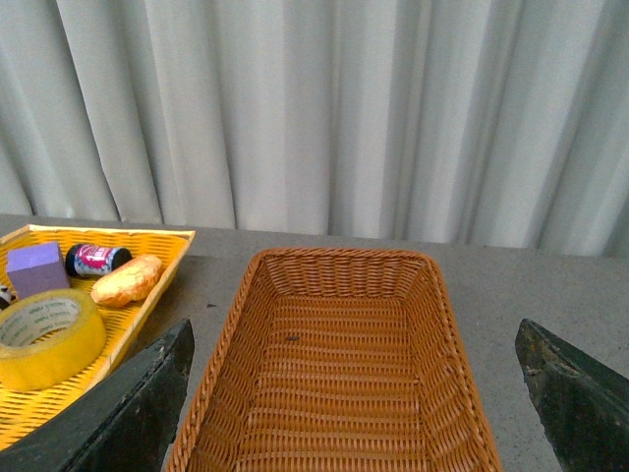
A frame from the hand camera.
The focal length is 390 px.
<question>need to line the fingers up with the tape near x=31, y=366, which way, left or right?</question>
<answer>The tape near x=31, y=366? left.</answer>
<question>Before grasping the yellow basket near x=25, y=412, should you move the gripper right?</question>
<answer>No.</answer>
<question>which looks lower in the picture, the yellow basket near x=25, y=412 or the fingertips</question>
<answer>In the picture, the yellow basket near x=25, y=412 appears lower than the fingertips.</answer>
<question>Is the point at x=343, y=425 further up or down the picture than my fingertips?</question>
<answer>The point at x=343, y=425 is further down in the picture.</answer>
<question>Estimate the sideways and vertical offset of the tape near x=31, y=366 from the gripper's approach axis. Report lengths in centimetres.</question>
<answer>The in-plane displacement from the gripper axis to the tape near x=31, y=366 amounts to 30.1 cm left and 24.3 cm down.</answer>
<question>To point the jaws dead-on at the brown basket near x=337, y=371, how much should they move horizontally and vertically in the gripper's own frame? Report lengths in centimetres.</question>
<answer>Move the gripper 1.6 cm right and 26.6 cm down.</answer>
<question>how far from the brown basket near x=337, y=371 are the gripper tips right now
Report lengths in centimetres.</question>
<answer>Close to 34.7 cm.</answer>
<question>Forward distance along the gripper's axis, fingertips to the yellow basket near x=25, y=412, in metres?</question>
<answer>Around 0.176 m forward.</answer>
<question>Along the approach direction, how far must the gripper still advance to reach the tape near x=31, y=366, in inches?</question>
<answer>Approx. 8.1 in.</answer>
